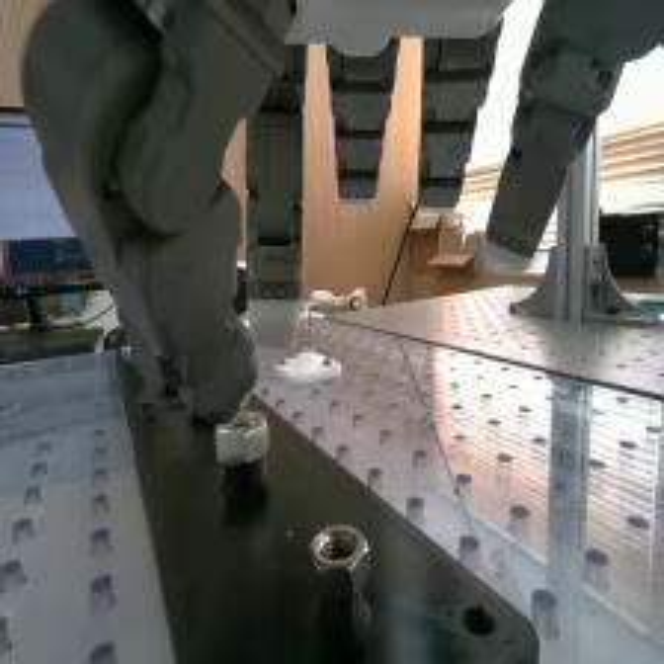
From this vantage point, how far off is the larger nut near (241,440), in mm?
141 mm
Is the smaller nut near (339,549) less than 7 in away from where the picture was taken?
yep
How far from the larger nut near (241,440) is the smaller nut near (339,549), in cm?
5.9 cm
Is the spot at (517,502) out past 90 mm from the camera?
yep
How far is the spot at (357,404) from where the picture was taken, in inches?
9.3 in
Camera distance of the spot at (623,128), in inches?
89.4 in
